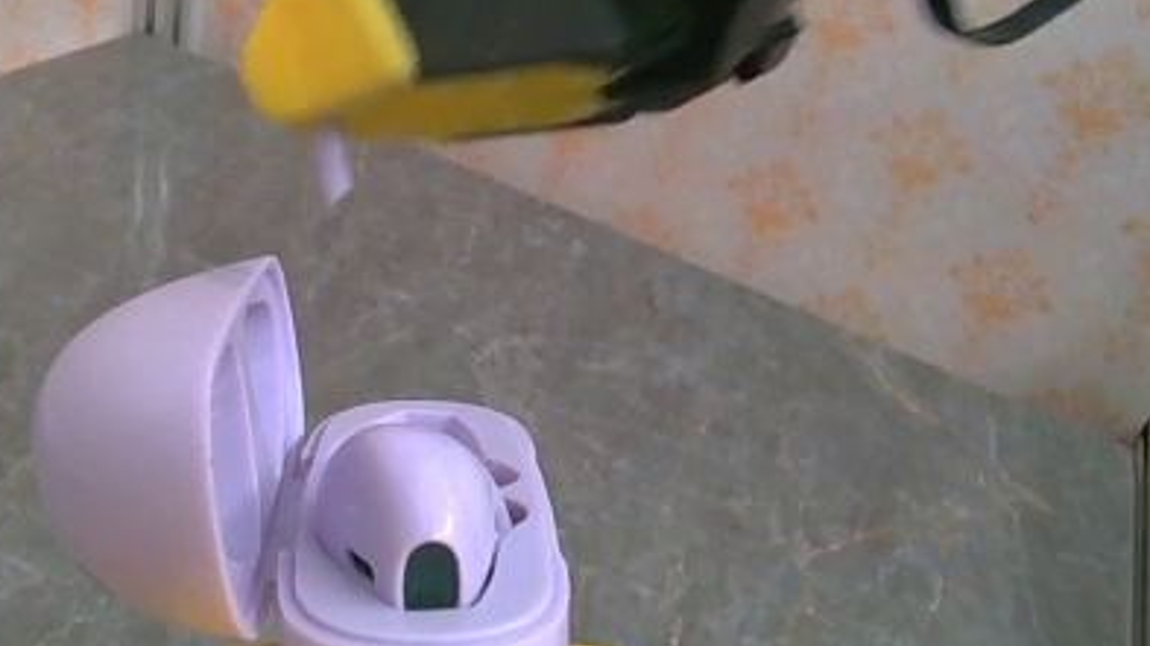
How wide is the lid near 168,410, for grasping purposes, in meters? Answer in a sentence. The real width of the lid near 168,410 is roughly 0.021 meters.
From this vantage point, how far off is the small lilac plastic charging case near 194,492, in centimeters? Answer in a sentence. The camera is separated from the small lilac plastic charging case near 194,492 by 8.1 centimeters.
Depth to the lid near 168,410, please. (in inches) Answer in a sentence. The camera sees the lid near 168,410 at a depth of 3.3 inches.
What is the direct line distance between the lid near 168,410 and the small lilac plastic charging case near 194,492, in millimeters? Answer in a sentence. Measured in 3D, the distance from the lid near 168,410 to the small lilac plastic charging case near 194,492 is 6 millimeters.
